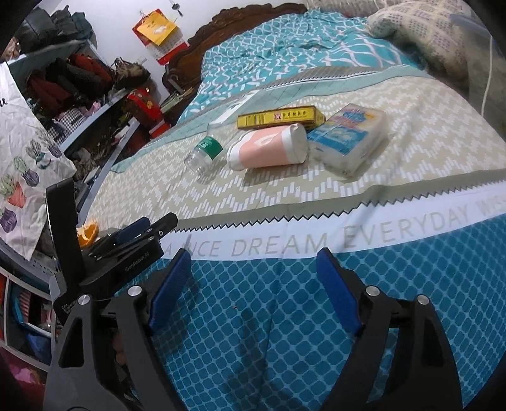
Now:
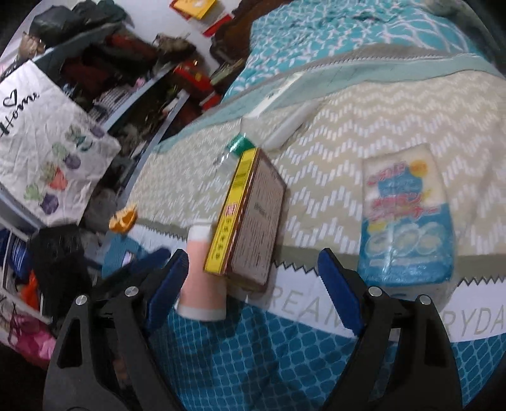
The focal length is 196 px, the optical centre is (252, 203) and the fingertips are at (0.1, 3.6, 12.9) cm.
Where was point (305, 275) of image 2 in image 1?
[278, 223]
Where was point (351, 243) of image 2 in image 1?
[309, 194]
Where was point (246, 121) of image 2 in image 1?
[212, 127]
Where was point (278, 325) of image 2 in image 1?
[266, 266]
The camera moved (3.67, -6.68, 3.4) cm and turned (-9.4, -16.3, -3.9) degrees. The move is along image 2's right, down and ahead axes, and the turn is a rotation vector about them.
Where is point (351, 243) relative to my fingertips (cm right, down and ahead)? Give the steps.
In image 1: (309, 194)
Lens distortion: noticeable, but triangulation still works here
With the camera's turn undone = (309, 194) rotated by (9.4, 16.3, 3.9) degrees = (381, 164)
Shift in y = 164 - 243 = -79 px
Pixels from centre = 164 - 203 = -39 px
Depth = (focal length · move down - pixels from centre · move ahead) / shift = (196 · (-6.68) - (-39) · 3.4) / (-79) = (-1309.28 - (-132.6)) / (-79) = -1176.68 / (-79) = 14.9 cm
Right of the camera ≈ 8.4 cm
Down from the camera ≈ 3.4 cm
Offset = (right, down, depth) - fingertips = (8.4, 3.4, 14.9) - (0.1, 3.6, 12.9) = (8.3, -0.2, 2.0) cm
Between the fingers? no
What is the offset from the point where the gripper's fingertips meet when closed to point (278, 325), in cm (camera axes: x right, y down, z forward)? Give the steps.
In image 1: (266, 266)
Lens distortion: too large to triangulate
Estimated depth ≈ 13.5 cm
Right of the camera ≈ 2.1 cm
Down from the camera ≈ 9.8 cm
Offset = (right, down, depth) - fingertips = (2.1, 9.8, 13.5) - (0.1, 3.6, 12.9) = (2.0, 6.2, 0.6) cm
Between the fingers? no
